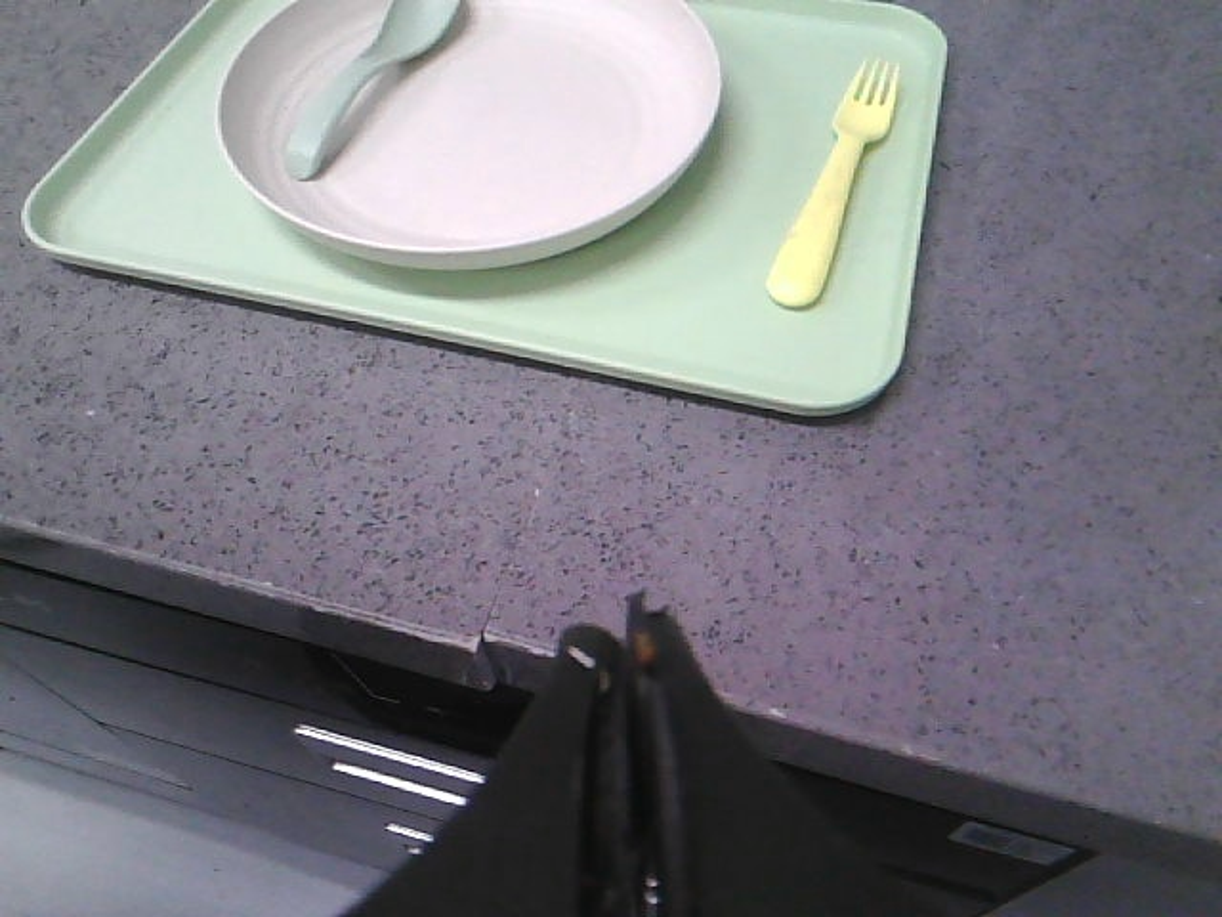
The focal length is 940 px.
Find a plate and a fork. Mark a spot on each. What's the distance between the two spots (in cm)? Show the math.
Plate: pixel (499, 151), depth ~ 43.4 cm
Fork: pixel (867, 106), depth ~ 44.3 cm
Difference across the image ~ 17.3 cm
Depth difference = 44.3 - 43.4 = 0.9 cm
Total distance = sqrt(difference across the image**2 + depth difference**2) = sqrt(17.3**2 + 0.9**2) = 17.3 cm
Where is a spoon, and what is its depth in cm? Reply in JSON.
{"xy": [409, 33], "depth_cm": 47.1}
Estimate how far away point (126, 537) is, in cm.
32.7
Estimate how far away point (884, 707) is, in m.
0.29
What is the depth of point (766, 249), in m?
0.40
